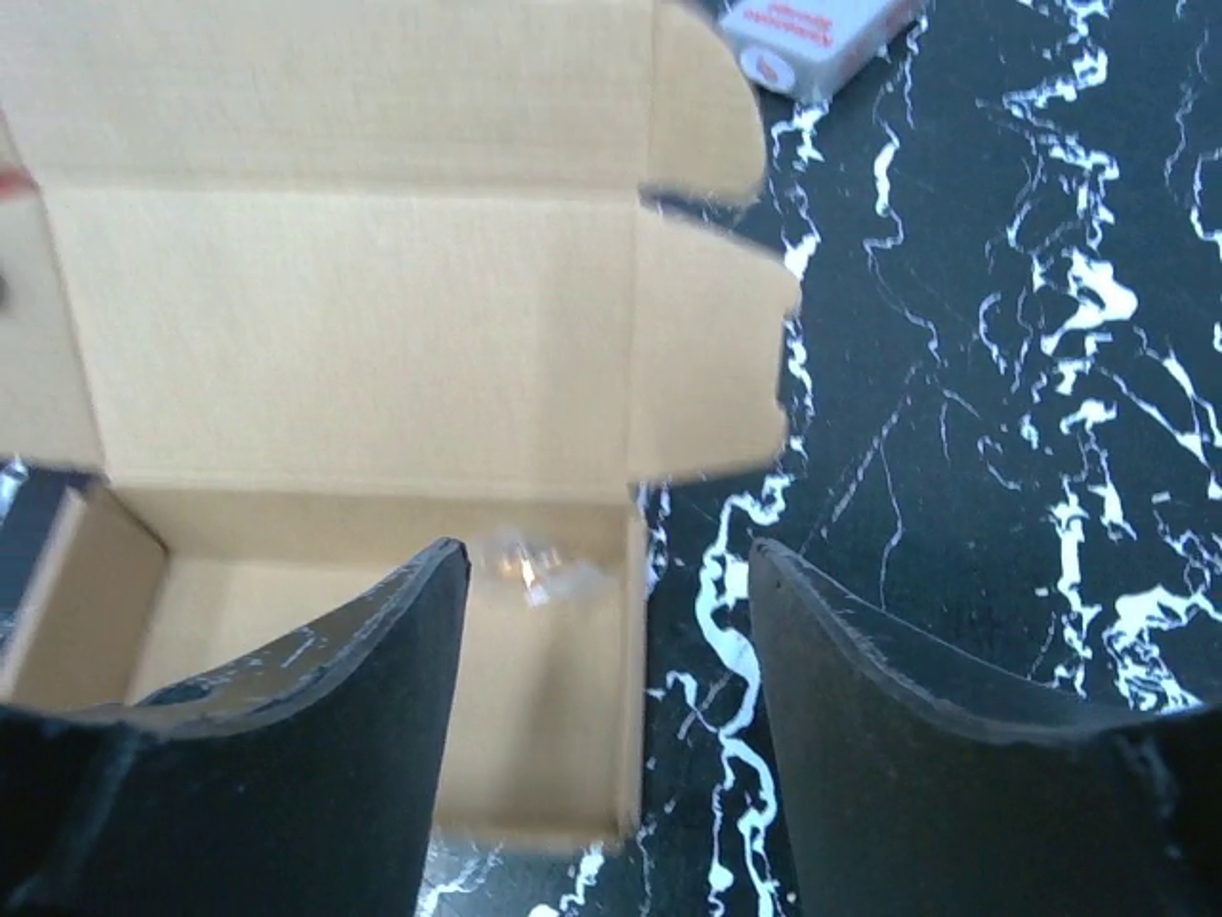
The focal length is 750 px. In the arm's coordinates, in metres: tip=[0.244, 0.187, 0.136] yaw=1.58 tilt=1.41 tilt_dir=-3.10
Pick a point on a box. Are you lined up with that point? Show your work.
Box: at (350, 297)
Spot straight below the gripper: (675, 706)
Offset right in the picture ≈ -0.080 m
Offset up in the picture ≈ 0.096 m
Picture right, in the arm's axes = (cos(yaw), sin(yaw)) = (cos(1.58), sin(1.58)) = (-0.009, 1.000)
Picture up, in the arm's axes = (-sin(yaw), cos(yaw)) = (-1.000, -0.009)
Move = offset right × picture right + offset up × picture up = -0.080 × (-0.009, 1.000) + 0.096 × (-1.000, -0.009) = (-0.095, -0.081) m
Target = tip + move = (0.244, 0.187) + (-0.095, -0.081) = (0.149, 0.106) m
Length of the move = √((-0.095)² + (-0.081)²) = 0.125 m
Lined up (within 0.02 m)? 0.125 ≥ 0.02, so no
